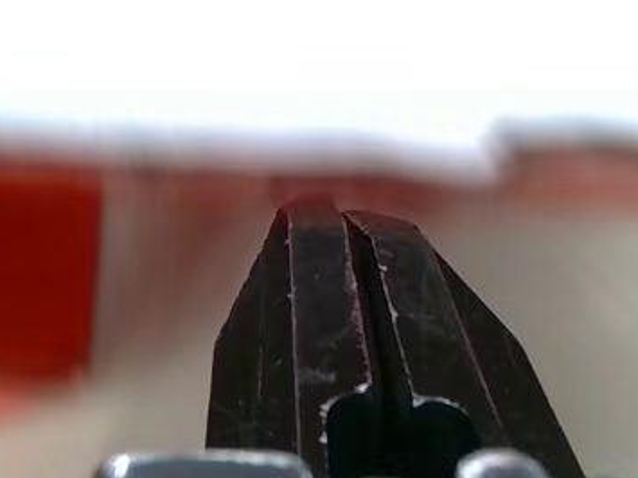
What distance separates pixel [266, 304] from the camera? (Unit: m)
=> Around 0.069 meters
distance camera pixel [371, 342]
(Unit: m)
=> Around 0.068 meters
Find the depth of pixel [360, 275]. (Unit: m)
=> Around 0.074 meters
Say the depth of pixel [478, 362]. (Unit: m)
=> Around 0.067 meters
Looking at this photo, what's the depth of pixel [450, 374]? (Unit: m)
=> Around 0.065 meters
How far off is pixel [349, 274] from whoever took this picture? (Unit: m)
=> Around 0.072 meters
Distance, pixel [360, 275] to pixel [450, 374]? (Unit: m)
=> Around 0.014 meters
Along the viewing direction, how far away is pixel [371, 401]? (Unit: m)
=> Around 0.063 meters
